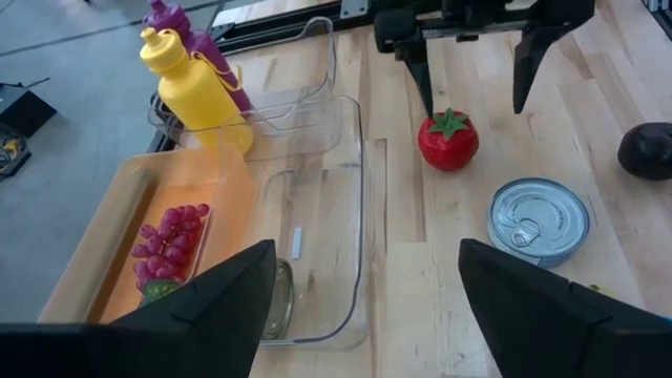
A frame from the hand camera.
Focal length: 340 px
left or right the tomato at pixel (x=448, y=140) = Right.
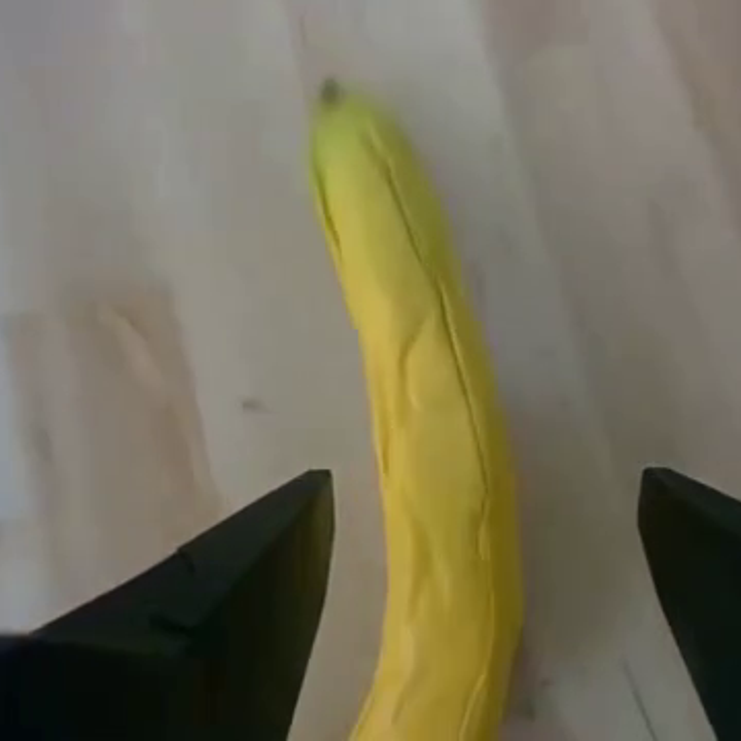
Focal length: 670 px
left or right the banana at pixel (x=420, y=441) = Left.
